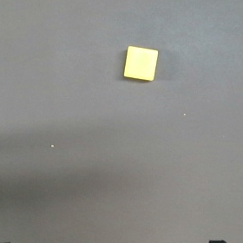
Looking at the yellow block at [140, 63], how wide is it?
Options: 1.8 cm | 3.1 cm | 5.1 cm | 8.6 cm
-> 5.1 cm
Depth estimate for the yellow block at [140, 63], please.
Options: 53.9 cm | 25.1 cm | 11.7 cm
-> 53.9 cm
